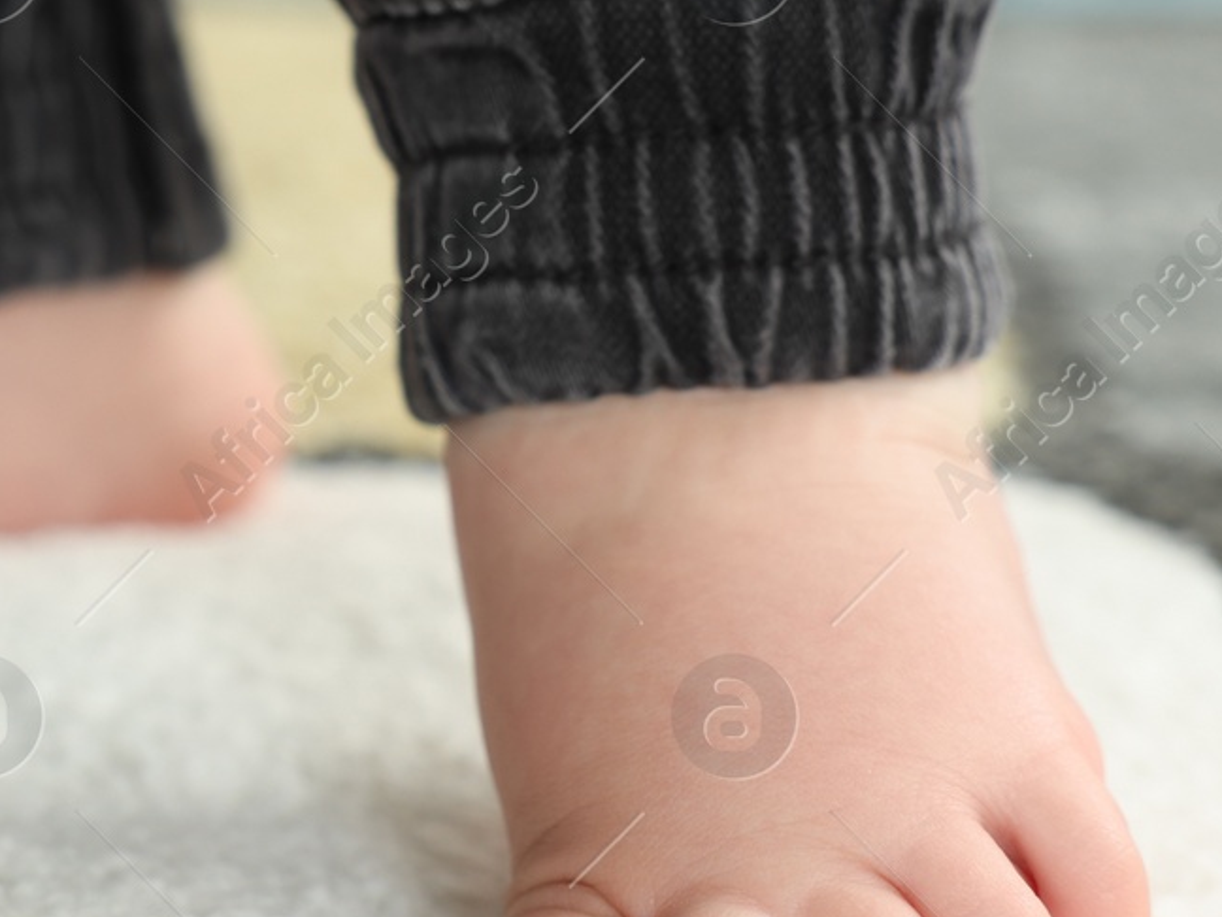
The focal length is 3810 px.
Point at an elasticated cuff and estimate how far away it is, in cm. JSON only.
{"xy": [679, 148], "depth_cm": 40.1}
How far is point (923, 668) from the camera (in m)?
0.395
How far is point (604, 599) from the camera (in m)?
0.403
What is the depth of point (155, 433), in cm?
51.2
